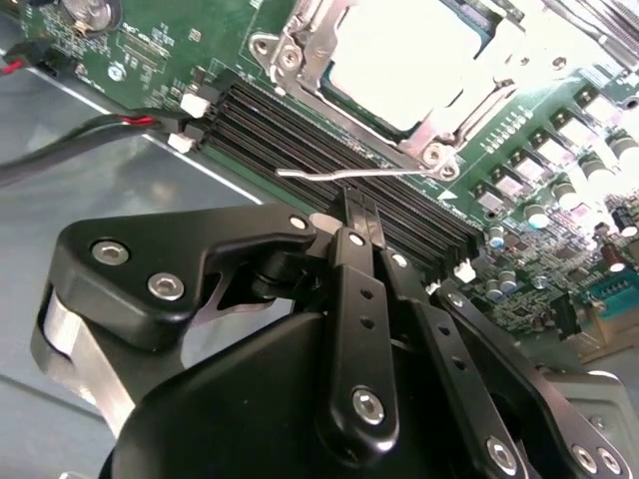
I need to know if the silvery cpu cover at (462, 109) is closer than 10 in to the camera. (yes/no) yes
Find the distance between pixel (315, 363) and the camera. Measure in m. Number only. 0.076
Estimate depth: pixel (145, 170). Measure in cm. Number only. 17.5
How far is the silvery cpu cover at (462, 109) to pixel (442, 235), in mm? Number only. 66
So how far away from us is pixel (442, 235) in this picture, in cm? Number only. 19.4
